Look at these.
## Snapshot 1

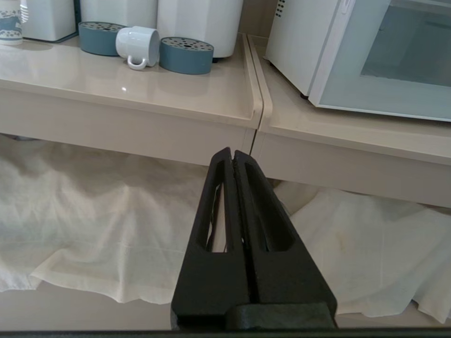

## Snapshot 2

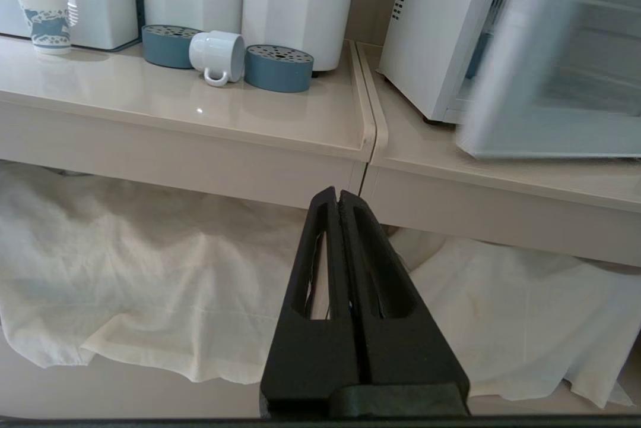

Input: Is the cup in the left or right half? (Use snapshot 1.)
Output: Left.
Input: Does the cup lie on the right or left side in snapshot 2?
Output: Left.
